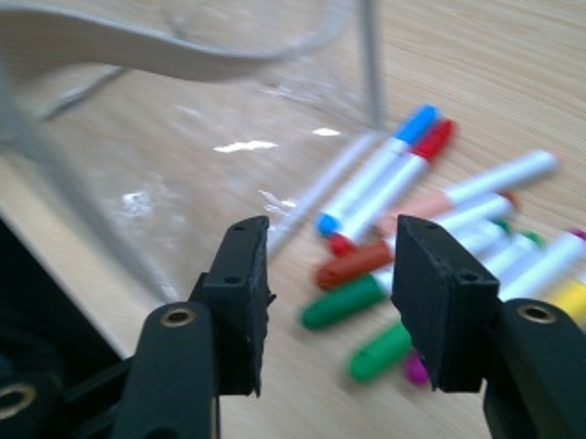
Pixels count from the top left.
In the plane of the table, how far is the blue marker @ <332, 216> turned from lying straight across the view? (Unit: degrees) 49°.
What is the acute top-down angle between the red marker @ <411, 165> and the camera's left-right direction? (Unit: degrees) 47°.
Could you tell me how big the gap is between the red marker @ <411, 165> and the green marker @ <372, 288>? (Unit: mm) 23 millimeters.
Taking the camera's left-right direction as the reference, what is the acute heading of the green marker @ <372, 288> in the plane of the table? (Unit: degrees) 24°.
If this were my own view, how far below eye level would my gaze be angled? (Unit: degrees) 55°.
